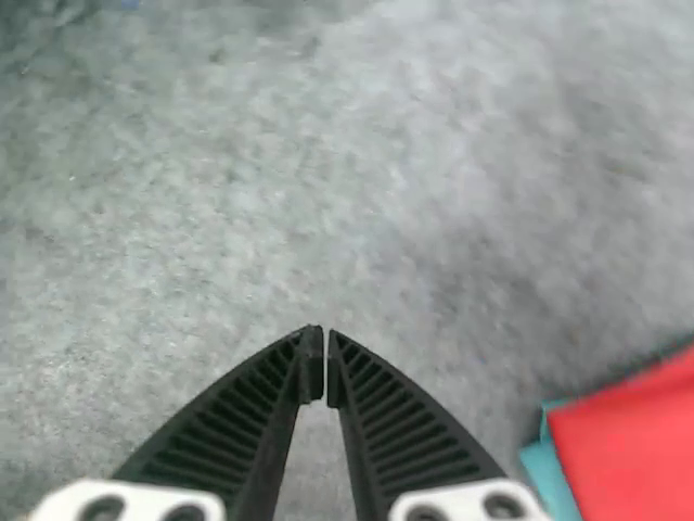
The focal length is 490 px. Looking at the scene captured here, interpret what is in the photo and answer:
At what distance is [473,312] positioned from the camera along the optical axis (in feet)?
0.74

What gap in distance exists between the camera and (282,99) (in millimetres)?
198

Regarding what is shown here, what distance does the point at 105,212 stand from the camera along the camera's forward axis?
19.4cm

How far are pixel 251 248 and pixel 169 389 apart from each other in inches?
2.76

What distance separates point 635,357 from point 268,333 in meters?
0.18

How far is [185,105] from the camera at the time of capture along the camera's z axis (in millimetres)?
193

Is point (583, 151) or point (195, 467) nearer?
point (195, 467)

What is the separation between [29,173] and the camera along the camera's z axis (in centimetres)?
18.8

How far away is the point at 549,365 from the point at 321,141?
0.15m

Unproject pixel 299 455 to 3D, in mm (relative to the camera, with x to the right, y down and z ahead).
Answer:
(-26, 88, 223)

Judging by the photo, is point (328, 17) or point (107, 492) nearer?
point (107, 492)

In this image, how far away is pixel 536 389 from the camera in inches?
9.27

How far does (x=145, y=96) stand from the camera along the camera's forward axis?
190mm

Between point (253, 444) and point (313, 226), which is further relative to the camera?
point (313, 226)

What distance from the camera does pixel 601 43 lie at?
21.5 centimetres

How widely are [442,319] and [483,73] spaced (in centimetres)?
10.9

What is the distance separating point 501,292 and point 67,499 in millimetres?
190

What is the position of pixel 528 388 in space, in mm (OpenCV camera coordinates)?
(82, 61, 235)

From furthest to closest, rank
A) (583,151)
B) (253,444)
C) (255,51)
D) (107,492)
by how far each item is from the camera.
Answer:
1. (583,151)
2. (255,51)
3. (253,444)
4. (107,492)

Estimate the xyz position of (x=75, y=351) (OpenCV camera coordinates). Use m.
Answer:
(-0.116, 0.037, 0.201)

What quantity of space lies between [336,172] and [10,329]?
5.75 inches

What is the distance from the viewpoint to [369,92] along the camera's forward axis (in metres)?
0.20

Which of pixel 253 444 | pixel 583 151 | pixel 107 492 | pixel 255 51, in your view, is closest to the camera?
pixel 107 492
